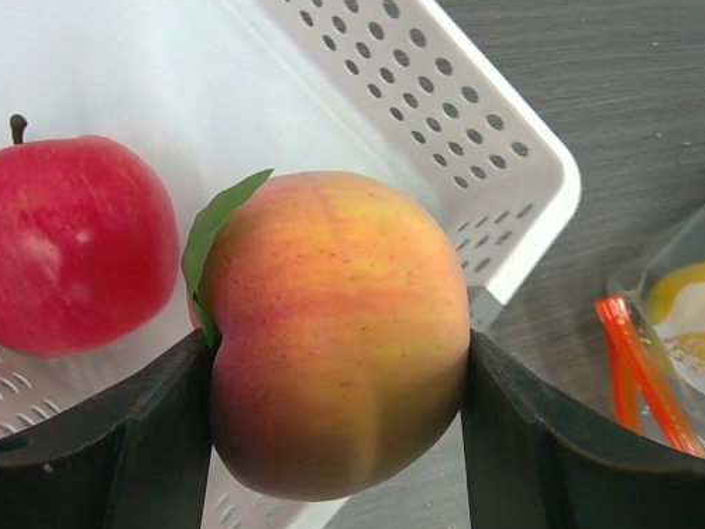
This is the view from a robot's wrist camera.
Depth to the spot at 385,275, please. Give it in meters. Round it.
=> 0.12 m
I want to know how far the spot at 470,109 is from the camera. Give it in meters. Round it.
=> 0.22 m
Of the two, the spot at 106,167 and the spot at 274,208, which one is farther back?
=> The spot at 106,167
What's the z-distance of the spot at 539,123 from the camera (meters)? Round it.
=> 0.21 m
